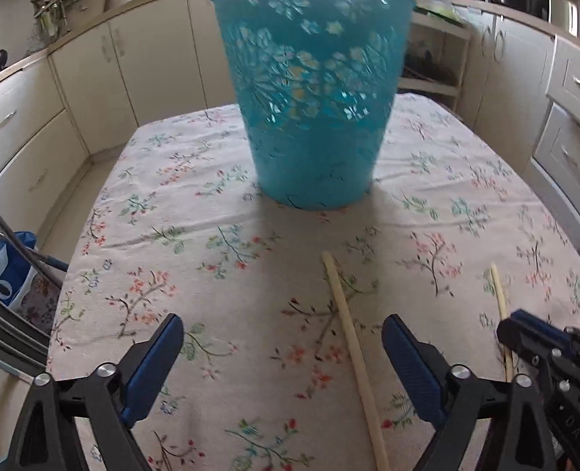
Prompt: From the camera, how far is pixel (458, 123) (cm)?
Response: 31.2 cm.

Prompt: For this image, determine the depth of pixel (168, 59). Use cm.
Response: 83.4 cm.

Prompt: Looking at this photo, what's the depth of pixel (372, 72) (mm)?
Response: 117 mm.

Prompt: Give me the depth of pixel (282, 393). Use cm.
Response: 11.2 cm.

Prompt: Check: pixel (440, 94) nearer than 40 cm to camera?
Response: No.

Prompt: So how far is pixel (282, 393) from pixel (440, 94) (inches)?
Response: 47.4 in.

